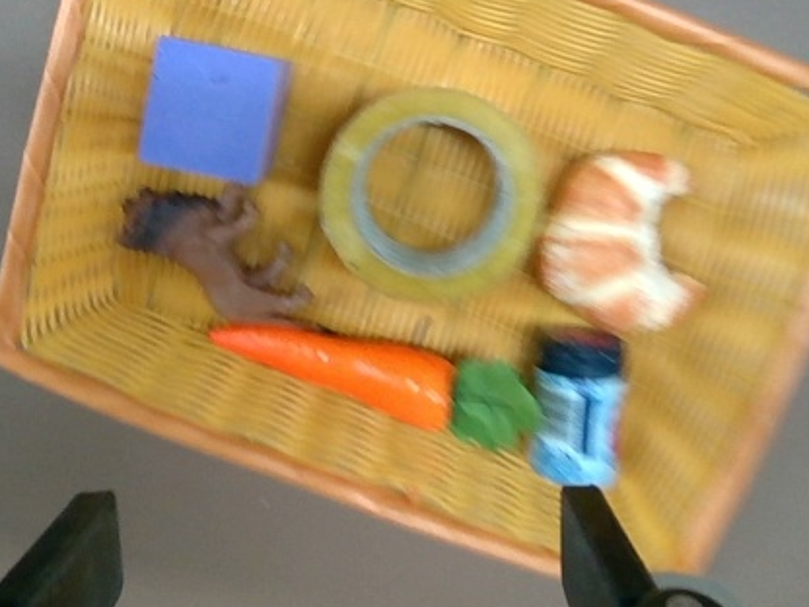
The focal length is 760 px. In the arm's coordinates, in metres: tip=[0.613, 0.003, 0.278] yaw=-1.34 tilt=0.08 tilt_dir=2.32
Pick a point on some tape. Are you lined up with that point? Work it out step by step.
Tape: pixel (407, 271)
Spot straight below the gripper: (396, 272)
Gap right in the picture: about 0.005 m
Gap up in the picture: about 0.000 m
Picture right, in the arm's axes = (cos(yaw), sin(yaw)) = (cos(-1.34), sin(-1.34)) = (0.229, -0.973)
Picture up, in the arm's axes = (-sin(yaw), cos(yaw)) = (0.973, 0.229)
Move = gap right * picture right + gap up * picture up = 0.005 * (0.229, -0.973) + 0.000 * (0.973, 0.229) = (0.001, -0.005) m
New position = tip + move = (0.613, 0.003) + (0.001, -0.005) = (0.614, -0.002) m
Distance to move = sqrt(0.001^2 + (-0.005)^2) = 0.005 m
Lined up (within 0.02 m)? 0.005 < 0.02, so yes
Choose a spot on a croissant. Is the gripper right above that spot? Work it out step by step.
Croissant: pixel (601, 265)
Spot straight below the gripper: (396, 272)
Gap right in the picture: about 0.104 m
Gap up in the picture: about 0.003 m
Picture right, in the arm's axes = (cos(yaw), sin(yaw)) = (cos(-1.34), sin(-1.34)) = (0.229, -0.973)
Picture up, in the arm's axes = (-sin(yaw), cos(yaw)) = (0.973, 0.229)
Move = gap right * picture right + gap up * picture up = 0.104 * (0.229, -0.973) + 0.003 * (0.973, 0.229) = (0.027, -0.101) m
New position = tip + move = (0.613, 0.003) + (0.027, -0.101) = (0.640, -0.098) m
Distance to move = sqrt(0.027^2 + (-0.101)^2) = 0.105 m
Lined up (within 0.02 m)? 0.105 >= 0.02, so no
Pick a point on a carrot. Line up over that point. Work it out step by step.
Carrot: pixel (397, 378)
Spot straight below the gripper: (396, 272)
Gap right in the picture: about -0.002 m
Gap up in the picture: about -0.063 m
Picture right, in the arm's axes = (cos(yaw), sin(yaw)) = (cos(-1.34), sin(-1.34)) = (0.229, -0.973)
Picture up, in the arm's axes = (-sin(yaw), cos(yaw)) = (0.973, 0.229)
Move = gap right * picture right + gap up * picture up = -0.002 * (0.229, -0.973) + (-0.063) * (0.973, 0.229) = (-0.062, -0.012) m
New position = tip + move = (0.613, 0.003) + (-0.062, -0.012) = (0.551, -0.009) m
Distance to move = sqrt((-0.062)^2 + (-0.012)^2) = 0.063 m
Lined up to begin with (within 0.02 m)? 0.063 >= 0.02, so no
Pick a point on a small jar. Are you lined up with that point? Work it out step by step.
Small jar: pixel (578, 382)
Spot straight below the gripper: (396, 272)
Gap right in the picture: about 0.095 m
Gap up in the picture: about -0.060 m
Picture right, in the arm's axes = (cos(yaw), sin(yaw)) = (cos(-1.34), sin(-1.34)) = (0.229, -0.973)
Picture up, in the arm's axes = (-sin(yaw), cos(yaw)) = (0.973, 0.229)
Move = gap right * picture right + gap up * picture up = 0.095 * (0.229, -0.973) + (-0.060) * (0.973, 0.229) = (-0.037, -0.106) m
New position = tip + move = (0.613, 0.003) + (-0.037, -0.106) = (0.576, -0.103) m
Distance to move = sqrt((-0.037)^2 + (-0.106)^2) = 0.112 m
Lined up (within 0.02 m)? 0.112 >= 0.02, so no
